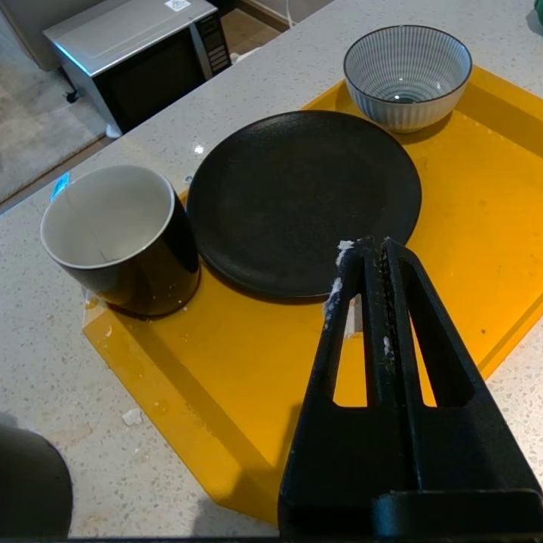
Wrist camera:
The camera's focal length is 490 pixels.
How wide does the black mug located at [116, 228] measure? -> Looks like 8.3 cm.
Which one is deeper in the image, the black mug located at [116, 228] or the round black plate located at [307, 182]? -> I think the round black plate.
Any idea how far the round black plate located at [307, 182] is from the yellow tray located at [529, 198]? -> ~20.1 cm
